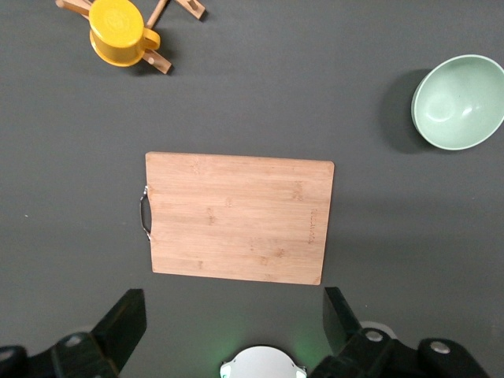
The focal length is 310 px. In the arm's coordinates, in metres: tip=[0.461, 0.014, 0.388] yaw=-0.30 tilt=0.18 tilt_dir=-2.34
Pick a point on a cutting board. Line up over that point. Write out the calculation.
Cutting board: pixel (235, 216)
Going straight down, the gripper lands at: (265, 174)
Error right in the picture ≈ -0.058 m
Error up in the picture ≈ -0.080 m
Picture right, in the arm's axes = (cos(yaw), sin(yaw)) = (cos(-0.30), sin(-0.30)) = (0.955, -0.296)
Picture up, in the arm's axes = (-sin(yaw), cos(yaw)) = (0.296, 0.955)
Move = error right * picture right + error up * picture up = -0.058 * (0.955, -0.296) + (-0.080) * (0.296, 0.955) = (-0.079, -0.059) m
Goal = tip + move = (0.461, 0.014) + (-0.079, -0.059) = (0.382, -0.045) m
Length of the move = sqrt((-0.079)^2 + (-0.059)^2) = 0.099 m
Lined up before the move (within 0.02 m)? 0.099 >= 0.02, so no
